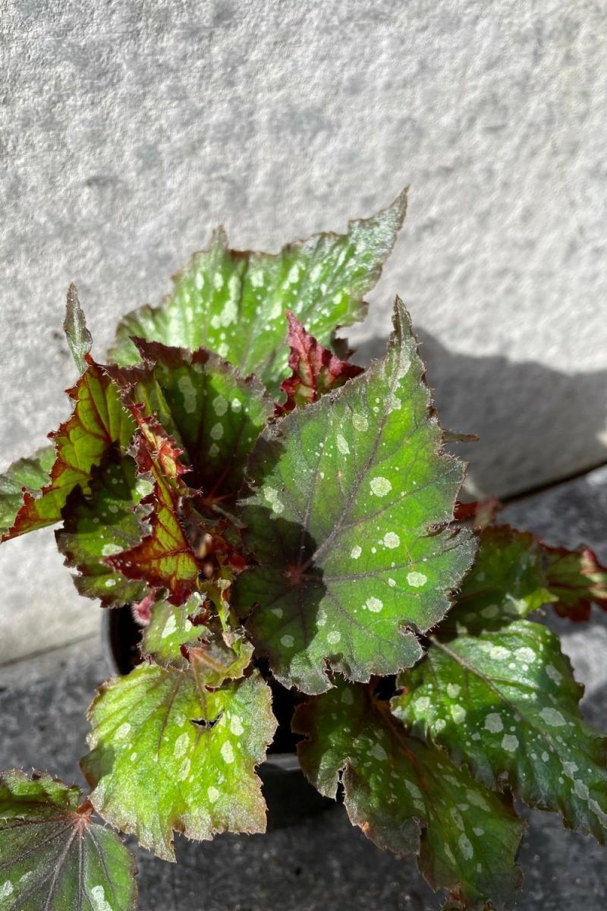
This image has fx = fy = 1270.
Question: What is the true 3D distance from the black plastic pot at (x=279, y=754) to the green leaf at (x=352, y=528)?
A) 0.122 m B) 0.070 m C) 0.211 m
Answer: A

Question: Is the camera more than 0.27 m away from the red-tinted leaf at (x=164, y=519)?
A) Yes B) No
Answer: A

Question: Estimate the distance from the camera to the green leaf at (x=352, y=528).
A) 0.499 m B) 0.242 m
Answer: A

